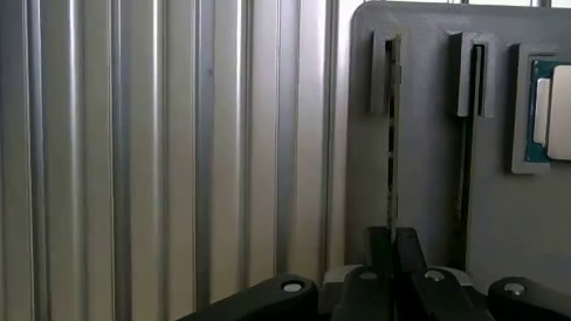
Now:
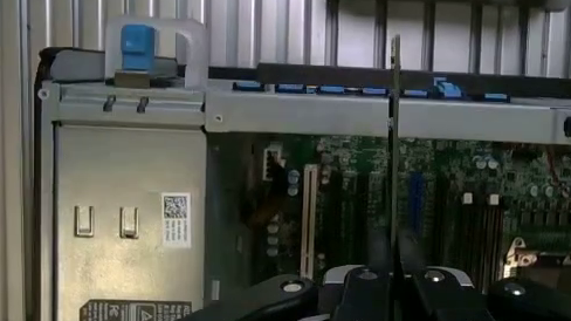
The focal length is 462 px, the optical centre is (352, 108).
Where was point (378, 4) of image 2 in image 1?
out of view
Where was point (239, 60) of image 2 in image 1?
out of view
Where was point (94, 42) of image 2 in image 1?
out of view
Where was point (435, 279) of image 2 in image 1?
on the gripper
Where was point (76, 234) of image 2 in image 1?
out of view
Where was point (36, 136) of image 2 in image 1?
out of view
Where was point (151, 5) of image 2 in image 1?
out of view
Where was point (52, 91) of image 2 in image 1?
out of view
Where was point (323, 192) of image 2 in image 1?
out of view
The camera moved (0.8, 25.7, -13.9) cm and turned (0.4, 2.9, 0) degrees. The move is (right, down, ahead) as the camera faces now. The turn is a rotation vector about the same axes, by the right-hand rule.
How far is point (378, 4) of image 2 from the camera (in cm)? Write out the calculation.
In image 1: out of view, so can't triangulate
Depth ≈ 37.2 cm
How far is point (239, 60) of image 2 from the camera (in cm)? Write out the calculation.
In image 1: out of view, so can't triangulate
Depth ≈ 36.7 cm
